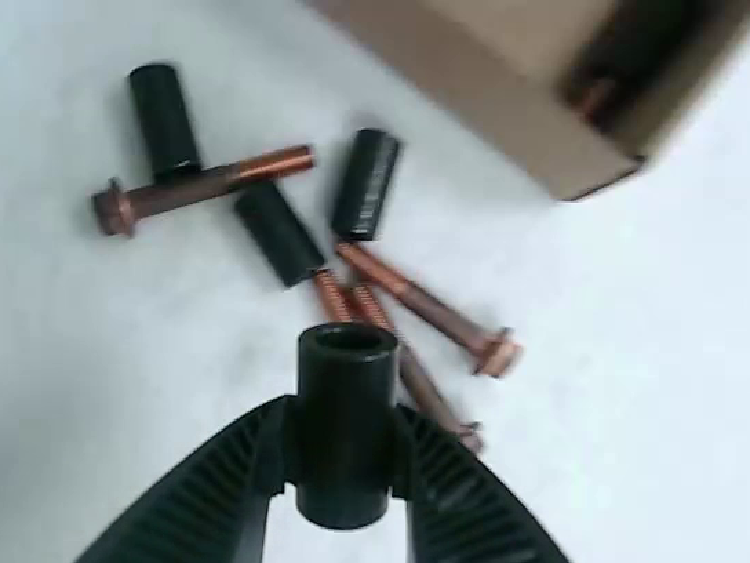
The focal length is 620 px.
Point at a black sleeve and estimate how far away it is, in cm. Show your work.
Pixel: (346, 414)
Edges: (342, 322), (342, 529)
Size in pixels = 529 − 322 = 207 px
Real size ≈ 4.5 cm
Depth = focal length × real size ÷ size in pixels = 620 × 4.5 ÷ 207 = 13.5 cm
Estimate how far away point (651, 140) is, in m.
0.173
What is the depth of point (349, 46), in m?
0.219
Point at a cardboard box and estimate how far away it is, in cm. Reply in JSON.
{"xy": [462, 62], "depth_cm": 18.5}
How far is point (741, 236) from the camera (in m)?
0.231
